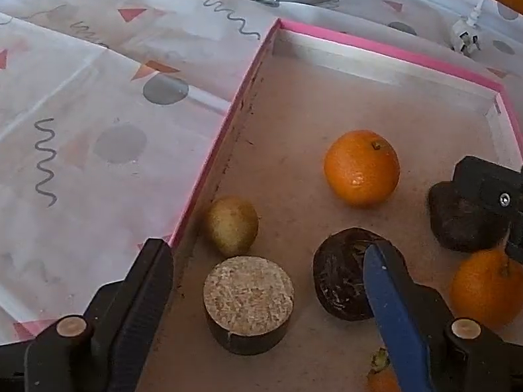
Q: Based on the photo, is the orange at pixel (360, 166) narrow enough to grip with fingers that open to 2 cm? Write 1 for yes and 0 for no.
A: 0
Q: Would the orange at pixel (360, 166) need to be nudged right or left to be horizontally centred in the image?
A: left
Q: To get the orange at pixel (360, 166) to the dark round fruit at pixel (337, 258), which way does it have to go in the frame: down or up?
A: down
